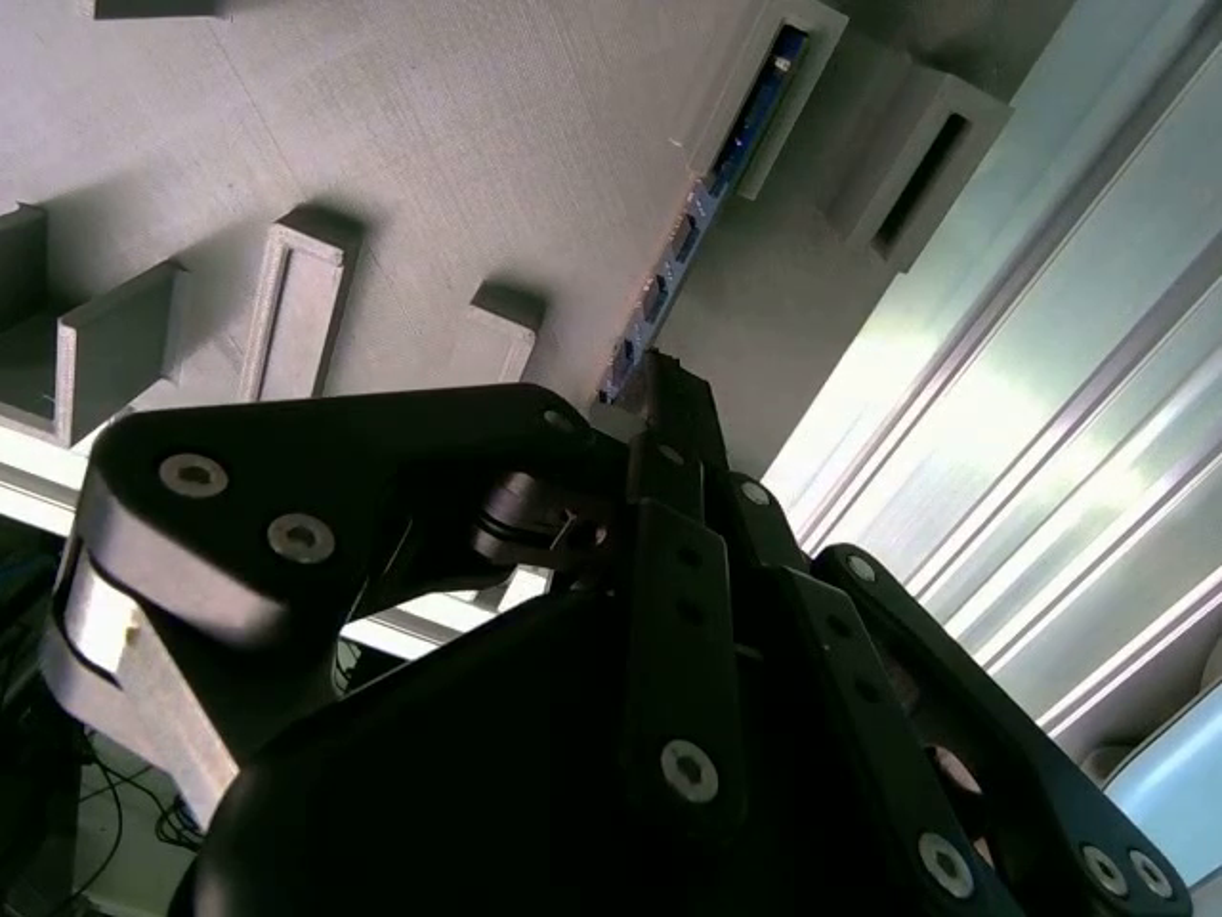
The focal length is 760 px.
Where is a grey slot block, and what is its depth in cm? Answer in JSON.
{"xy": [312, 253], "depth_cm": 17.2}
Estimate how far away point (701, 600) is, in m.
0.088
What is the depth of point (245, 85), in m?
0.164
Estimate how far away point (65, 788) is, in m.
1.601
